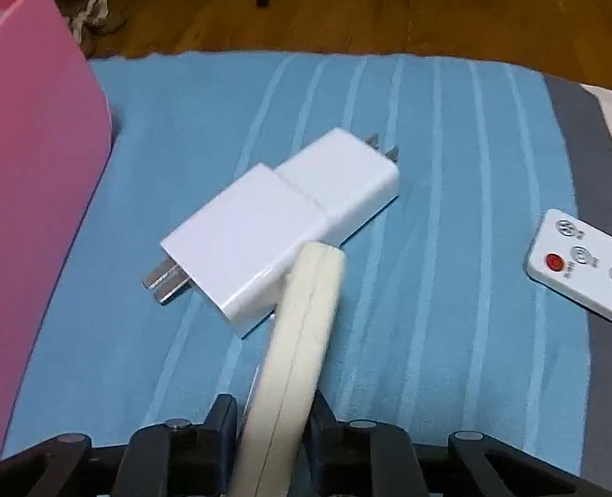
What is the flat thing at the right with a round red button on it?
It looks like a small remote control.
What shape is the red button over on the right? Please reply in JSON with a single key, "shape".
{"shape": "round"}
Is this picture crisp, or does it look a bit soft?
It looks a bit soft and grainy, with fine details not very crisp.
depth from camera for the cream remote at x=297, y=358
about 5.1 inches
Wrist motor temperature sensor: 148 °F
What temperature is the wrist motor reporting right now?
148 °F
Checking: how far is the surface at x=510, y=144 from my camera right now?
about 9.5 inches
